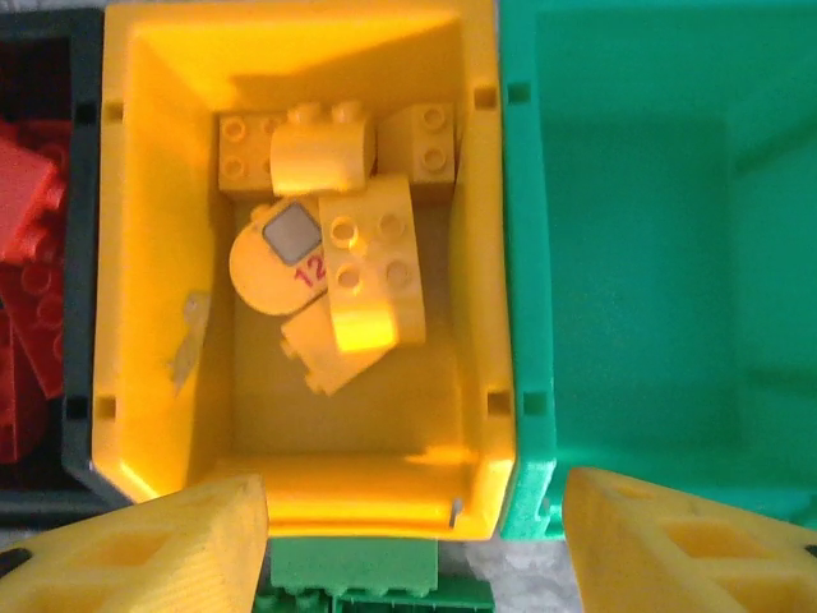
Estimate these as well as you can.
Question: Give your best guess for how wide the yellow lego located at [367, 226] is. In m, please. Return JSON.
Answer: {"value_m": 0.031}

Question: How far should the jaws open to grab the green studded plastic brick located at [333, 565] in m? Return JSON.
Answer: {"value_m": 0.019}

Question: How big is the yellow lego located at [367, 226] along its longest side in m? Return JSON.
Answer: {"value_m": 0.055}

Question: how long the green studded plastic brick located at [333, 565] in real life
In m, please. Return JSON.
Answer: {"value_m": 0.063}

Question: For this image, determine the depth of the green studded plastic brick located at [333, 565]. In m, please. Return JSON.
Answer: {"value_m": 0.186}

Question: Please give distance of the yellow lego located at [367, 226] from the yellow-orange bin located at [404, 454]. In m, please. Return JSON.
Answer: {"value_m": 0.101}

